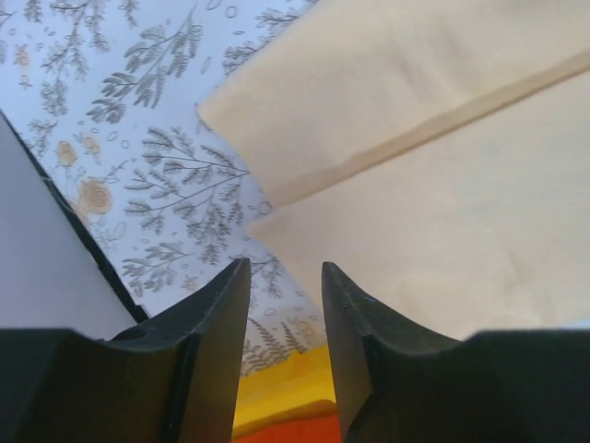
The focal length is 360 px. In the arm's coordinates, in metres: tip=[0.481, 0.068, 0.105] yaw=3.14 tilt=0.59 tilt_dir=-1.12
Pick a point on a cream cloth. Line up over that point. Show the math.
Cream cloth: at (464, 231)
Where the gripper would land: (323, 210)
Gap right in the image ≈ 0.082 m
Gap up in the image ≈ -0.006 m
Image right, in the arm's axes = (cos(yaw), sin(yaw)) = (cos(3.14), sin(3.14)) = (-1.000, 0.002)
Image up, in the arm's axes = (-sin(yaw), cos(yaw)) = (-0.002, -1.000)
Move = gap right × image right + gap up × image up = 0.082 × (-1.000, 0.002) + (-0.006) × (-0.002, -1.000) = (-0.082, 0.006) m
New position = tip + move = (0.481, 0.068) + (-0.082, 0.006) = (0.399, 0.074) m
Distance to move = √((-0.082)² + 0.006²) = 0.082 m
Lined up before moving (within 0.02 m)? 0.082 ≥ 0.02, so no
